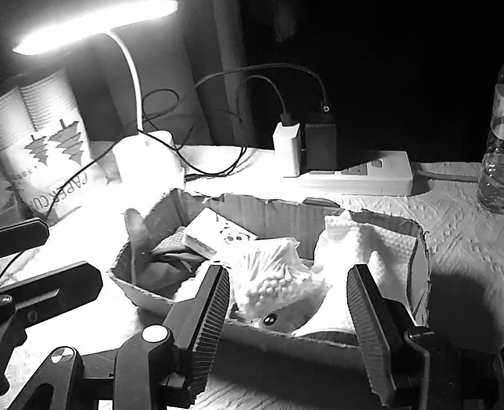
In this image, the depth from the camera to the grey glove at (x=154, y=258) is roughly 30.5 centimeters.
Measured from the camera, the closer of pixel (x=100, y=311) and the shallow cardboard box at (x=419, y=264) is the shallow cardboard box at (x=419, y=264).
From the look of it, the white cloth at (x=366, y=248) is 25.8 centimeters from the camera.
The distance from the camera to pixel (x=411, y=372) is 6.9 centimeters.
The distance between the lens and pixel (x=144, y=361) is 7.1 centimeters.
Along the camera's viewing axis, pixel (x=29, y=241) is 18.0 centimeters out.
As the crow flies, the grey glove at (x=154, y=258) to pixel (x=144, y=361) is 24.4 centimeters.
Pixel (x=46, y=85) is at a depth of 34.6 centimeters.
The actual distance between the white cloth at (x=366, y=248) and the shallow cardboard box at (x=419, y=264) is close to 4.8 centimeters.
